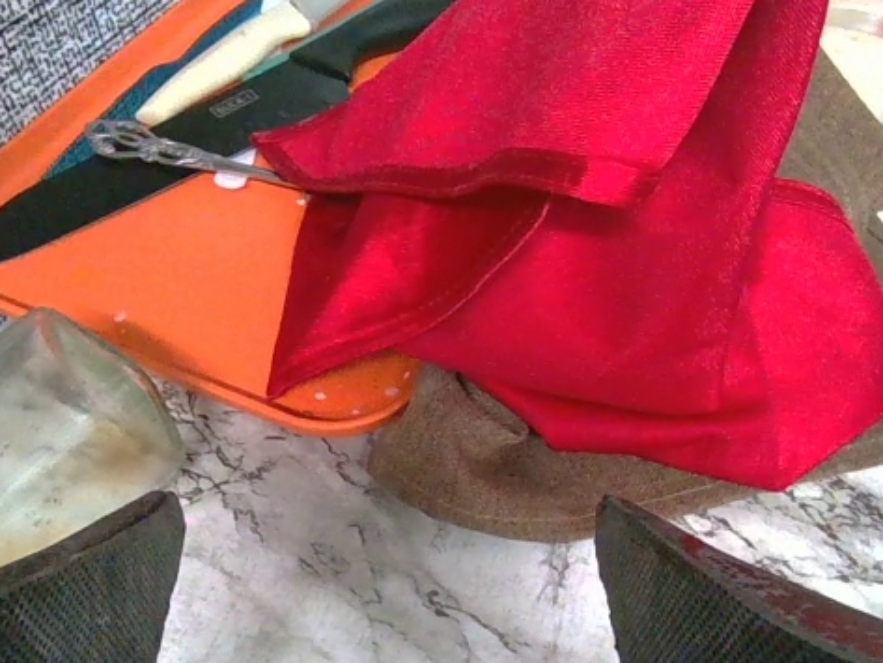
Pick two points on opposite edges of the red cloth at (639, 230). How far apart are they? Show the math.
Physical size ≈ 19.9 cm
Edge pixels: (299, 230), (854, 230)
Apparent size = 854 - 299 = 555 px
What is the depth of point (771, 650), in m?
0.08
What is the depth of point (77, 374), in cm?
21.2
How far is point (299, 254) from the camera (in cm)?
28.0
